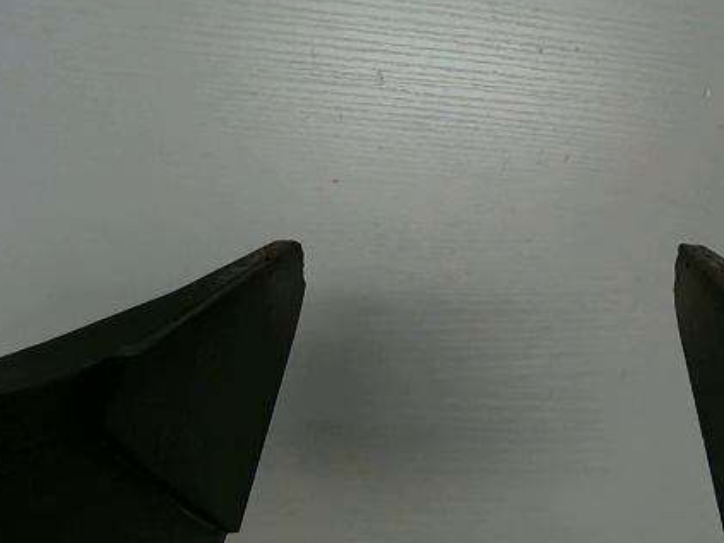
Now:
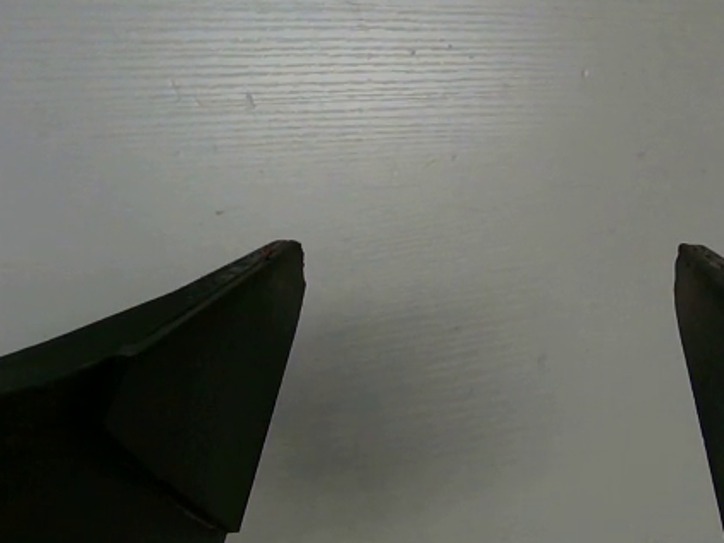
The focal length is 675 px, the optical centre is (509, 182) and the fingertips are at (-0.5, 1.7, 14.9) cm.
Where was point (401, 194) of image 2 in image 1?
[510, 187]
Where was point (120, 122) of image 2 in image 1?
[260, 82]
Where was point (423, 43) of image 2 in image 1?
[552, 42]
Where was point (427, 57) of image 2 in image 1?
[553, 56]
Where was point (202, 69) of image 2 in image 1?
[340, 41]
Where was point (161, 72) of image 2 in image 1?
[302, 39]
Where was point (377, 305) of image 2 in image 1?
[473, 295]
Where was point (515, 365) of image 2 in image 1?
[595, 374]
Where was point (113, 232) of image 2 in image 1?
[240, 185]
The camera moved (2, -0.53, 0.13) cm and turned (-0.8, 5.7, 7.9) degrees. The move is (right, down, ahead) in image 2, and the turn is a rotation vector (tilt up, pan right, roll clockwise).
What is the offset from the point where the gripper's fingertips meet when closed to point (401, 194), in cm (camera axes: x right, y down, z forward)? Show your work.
Match in image 1: (510, 187)
Lens distortion: small
Corrected for the turn = (510, 187) rotated by (0.8, -5.7, -7.9) degrees = (443, 182)
Shift in x = 443 - 401 = 42 px
Pixels from centre = 443 - 509 = -66 px
Depth = (focal length × move right - pixels from centre × move ahead) / shift = (675 × 2 - (-66) × 0.13) / 42 = (1350 - (-8.58)) / 42 = 1358.58 / 42 = 32.3 cm
Right of the camera = (x - centre x) × depth / focal length = (401 - 509) × 32.3 / 675 = -5.2 cm
Down from the camera = (y - centre y) × depth / focal length = (194 - 182) × 32.3 / 675 = 0.6 cm
Offset = (right, down, depth) - fingertips = (-5.2, 0.6, 32.3) - (-0.5, 1.7, 14.9) = (-4.7, -1.1, 17.4) cm
Between the fingers? no
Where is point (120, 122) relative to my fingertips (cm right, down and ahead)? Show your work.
Match in image 1: (260, 82)
Lens distortion: small
Corrected for the turn = (260, 82) rotated by (0.8, -5.7, -7.9) degrees = (167, 109)
Shift in x = 167 - 120 = 47 px
Pixels from centre = 167 - 509 = -342 px
Depth = (focal length × move right - pixels from centre × move ahead) / shift = (675 × 2 - (-342) × 0.13) / 47 = (1350 - (-44.46)) / 47 = 1394.46 / 47 = 29.7 cm
Right of the camera ≈ -17.3 cm
Down from the camera ≈ -2.7 cm
Offset = (right, down, depth) - fingertips = (-17.3, -2.7, 29.7) - (-0.5, 1.7, 14.9) = (-16.8, -4.4, 14.8) cm
Between the fingers? no
